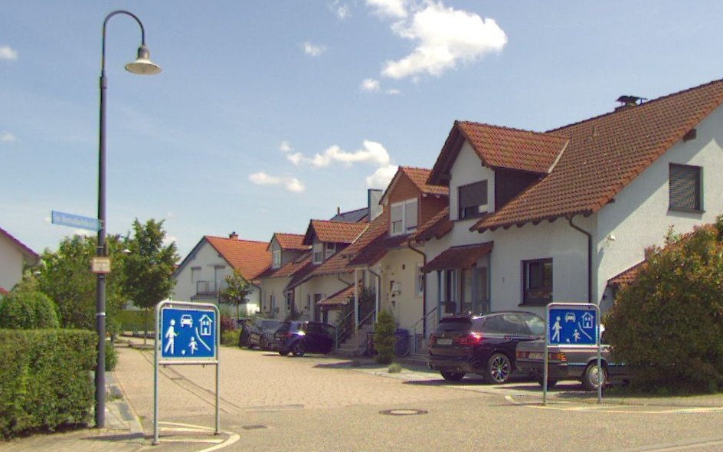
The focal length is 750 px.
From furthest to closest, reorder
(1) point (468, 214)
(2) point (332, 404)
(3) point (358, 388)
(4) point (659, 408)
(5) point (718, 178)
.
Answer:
(1) point (468, 214) > (5) point (718, 178) > (3) point (358, 388) > (2) point (332, 404) > (4) point (659, 408)

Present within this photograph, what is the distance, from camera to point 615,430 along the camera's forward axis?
28.8 feet

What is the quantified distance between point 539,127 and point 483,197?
13.7 feet

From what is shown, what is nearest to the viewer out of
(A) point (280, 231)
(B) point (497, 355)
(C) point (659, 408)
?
(C) point (659, 408)

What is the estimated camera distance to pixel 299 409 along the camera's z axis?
11.6 metres

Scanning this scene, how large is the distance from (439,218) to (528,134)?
416 cm

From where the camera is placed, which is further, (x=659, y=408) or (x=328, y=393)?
(x=328, y=393)

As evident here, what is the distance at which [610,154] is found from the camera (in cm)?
2217

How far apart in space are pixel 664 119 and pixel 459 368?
971 cm

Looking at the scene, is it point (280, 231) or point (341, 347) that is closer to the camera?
point (341, 347)

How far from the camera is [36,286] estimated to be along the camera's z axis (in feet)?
81.6

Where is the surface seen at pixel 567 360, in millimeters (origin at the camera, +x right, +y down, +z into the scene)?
(4255, 2662, 15464)

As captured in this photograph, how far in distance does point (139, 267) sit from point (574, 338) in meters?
32.7

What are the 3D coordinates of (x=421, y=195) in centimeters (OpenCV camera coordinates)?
(244, -117, 3081)

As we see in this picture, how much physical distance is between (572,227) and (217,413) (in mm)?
12925

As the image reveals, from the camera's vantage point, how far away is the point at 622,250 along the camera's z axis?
20.7 meters

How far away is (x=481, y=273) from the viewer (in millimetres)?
24575

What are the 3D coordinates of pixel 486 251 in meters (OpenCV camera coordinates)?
(4.00, 0.79, 24.19)

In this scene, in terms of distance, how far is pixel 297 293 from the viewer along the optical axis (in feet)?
154

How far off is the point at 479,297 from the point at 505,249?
72.4 inches

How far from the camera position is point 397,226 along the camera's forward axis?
32084mm

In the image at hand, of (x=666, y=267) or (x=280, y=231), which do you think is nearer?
(x=666, y=267)

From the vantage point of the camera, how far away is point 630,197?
21.0 m
